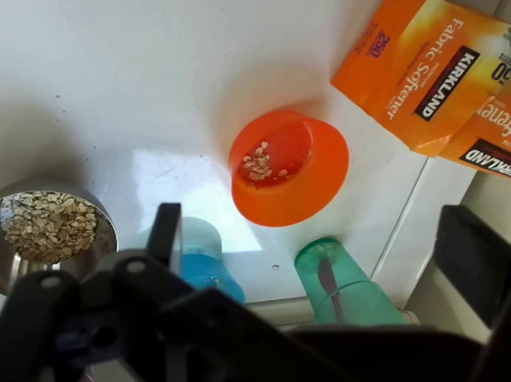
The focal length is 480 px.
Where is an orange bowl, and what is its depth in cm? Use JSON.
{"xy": [289, 150], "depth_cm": 47.4}
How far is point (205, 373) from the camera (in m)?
0.100
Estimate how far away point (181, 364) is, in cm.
9.7
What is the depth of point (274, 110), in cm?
45.7
